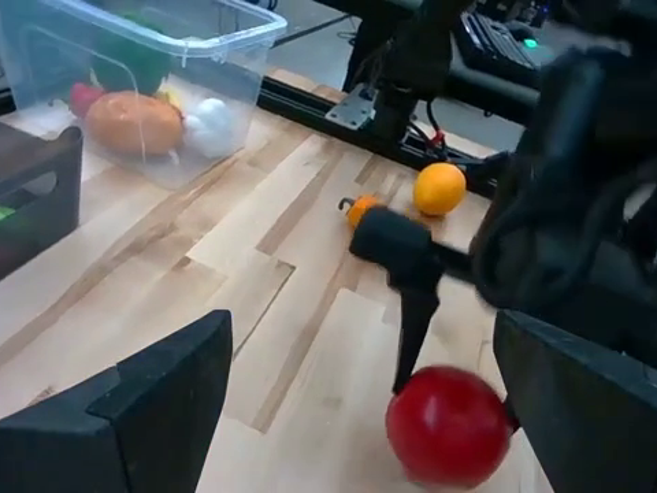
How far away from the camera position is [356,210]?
451 millimetres

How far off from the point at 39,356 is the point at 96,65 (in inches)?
10.01

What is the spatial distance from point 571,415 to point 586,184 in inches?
6.46

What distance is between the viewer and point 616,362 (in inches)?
3.01

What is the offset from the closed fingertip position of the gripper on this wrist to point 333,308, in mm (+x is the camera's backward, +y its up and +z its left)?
(-263, -32, 5)

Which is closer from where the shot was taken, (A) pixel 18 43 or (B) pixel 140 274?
(B) pixel 140 274

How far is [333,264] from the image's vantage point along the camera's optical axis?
0.42 m

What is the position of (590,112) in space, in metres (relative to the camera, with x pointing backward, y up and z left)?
(-0.206, 0.062, -0.122)

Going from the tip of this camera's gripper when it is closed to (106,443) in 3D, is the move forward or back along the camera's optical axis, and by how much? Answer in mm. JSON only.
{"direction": "back", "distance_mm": 53}

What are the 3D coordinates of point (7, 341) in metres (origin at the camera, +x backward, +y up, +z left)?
(-0.278, -0.061, 0.205)

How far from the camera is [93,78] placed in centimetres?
39.7

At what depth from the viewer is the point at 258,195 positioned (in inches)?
18.54

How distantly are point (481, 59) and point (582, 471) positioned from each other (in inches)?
35.86

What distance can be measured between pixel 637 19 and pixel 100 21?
355 millimetres

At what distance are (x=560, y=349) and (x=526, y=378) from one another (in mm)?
14

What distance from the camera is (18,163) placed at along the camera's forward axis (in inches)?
14.58

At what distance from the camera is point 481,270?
9.17 inches

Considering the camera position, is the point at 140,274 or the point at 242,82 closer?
the point at 140,274

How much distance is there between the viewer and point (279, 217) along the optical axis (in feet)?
1.49

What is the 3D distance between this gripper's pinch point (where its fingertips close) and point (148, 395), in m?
0.06

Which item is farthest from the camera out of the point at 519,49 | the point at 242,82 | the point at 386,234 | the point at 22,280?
the point at 519,49

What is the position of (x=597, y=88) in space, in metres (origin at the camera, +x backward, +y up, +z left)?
(-0.207, 0.074, -0.126)

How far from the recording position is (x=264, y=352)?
0.32m

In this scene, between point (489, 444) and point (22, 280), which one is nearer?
point (489, 444)

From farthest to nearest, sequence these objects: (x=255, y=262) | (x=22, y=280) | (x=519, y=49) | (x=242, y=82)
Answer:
(x=519, y=49) → (x=242, y=82) → (x=255, y=262) → (x=22, y=280)

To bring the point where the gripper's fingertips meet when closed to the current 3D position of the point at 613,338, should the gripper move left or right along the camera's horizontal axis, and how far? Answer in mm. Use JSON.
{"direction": "right", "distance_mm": 108}

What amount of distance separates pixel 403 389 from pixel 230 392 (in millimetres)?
113
